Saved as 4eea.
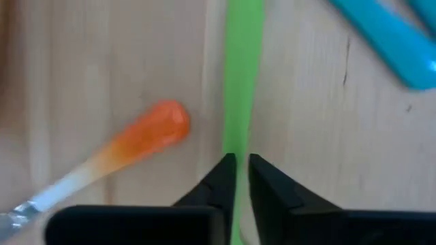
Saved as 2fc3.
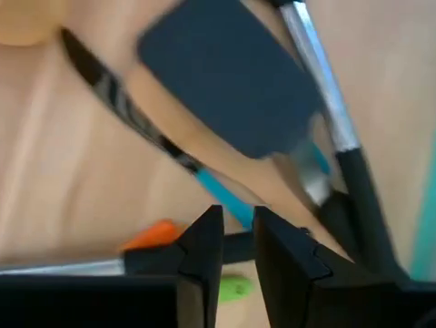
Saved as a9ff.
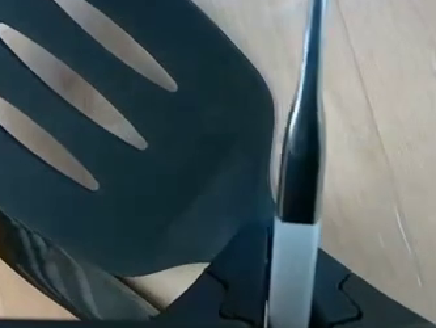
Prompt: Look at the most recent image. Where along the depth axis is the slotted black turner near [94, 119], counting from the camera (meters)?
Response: Around 0.140 meters.

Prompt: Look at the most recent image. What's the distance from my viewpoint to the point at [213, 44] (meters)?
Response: Around 0.126 meters.

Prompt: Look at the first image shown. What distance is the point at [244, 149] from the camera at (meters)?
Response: Around 0.126 meters.

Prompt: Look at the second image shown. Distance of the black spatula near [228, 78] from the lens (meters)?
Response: Around 0.186 meters.

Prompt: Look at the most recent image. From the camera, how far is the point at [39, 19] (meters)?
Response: Around 0.128 meters.

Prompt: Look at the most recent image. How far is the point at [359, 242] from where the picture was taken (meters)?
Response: Around 0.115 meters.

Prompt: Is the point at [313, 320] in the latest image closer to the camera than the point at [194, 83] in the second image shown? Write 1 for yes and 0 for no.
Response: 1

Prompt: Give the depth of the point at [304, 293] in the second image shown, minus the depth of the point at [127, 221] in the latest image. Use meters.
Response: -0.068 meters.

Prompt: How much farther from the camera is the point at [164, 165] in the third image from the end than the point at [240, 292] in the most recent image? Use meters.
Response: 0.062 meters.

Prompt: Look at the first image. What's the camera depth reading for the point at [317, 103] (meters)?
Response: Around 0.122 meters.

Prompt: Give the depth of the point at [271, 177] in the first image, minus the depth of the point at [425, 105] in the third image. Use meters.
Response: -0.033 meters.

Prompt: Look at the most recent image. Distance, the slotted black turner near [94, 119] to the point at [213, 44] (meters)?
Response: Around 0.047 meters.

